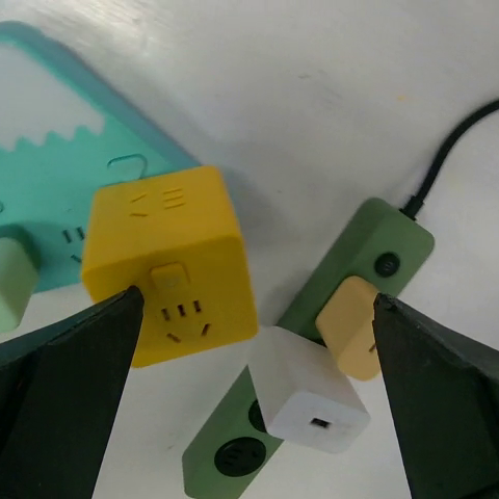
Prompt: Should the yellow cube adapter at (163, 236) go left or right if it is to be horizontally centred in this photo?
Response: right

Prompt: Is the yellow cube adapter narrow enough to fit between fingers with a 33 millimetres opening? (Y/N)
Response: N

